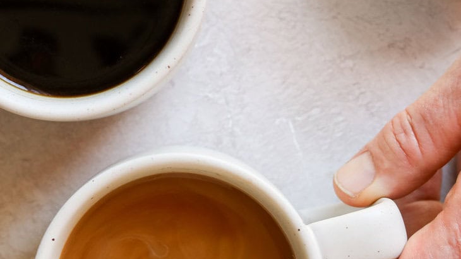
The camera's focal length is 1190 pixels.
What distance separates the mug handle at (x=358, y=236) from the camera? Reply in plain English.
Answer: From the viewpoint of this photo, the mug handle at (x=358, y=236) is 37.3 cm away.
